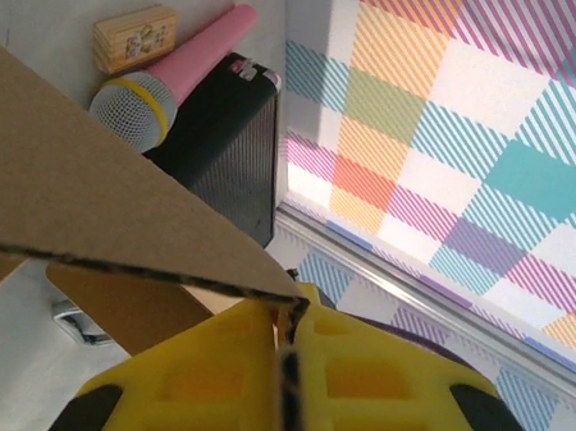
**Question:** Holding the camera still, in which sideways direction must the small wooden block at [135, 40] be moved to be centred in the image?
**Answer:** Right.

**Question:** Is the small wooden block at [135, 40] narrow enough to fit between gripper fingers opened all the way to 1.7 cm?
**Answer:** No.

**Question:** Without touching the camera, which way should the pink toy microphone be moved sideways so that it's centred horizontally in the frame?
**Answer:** Right.

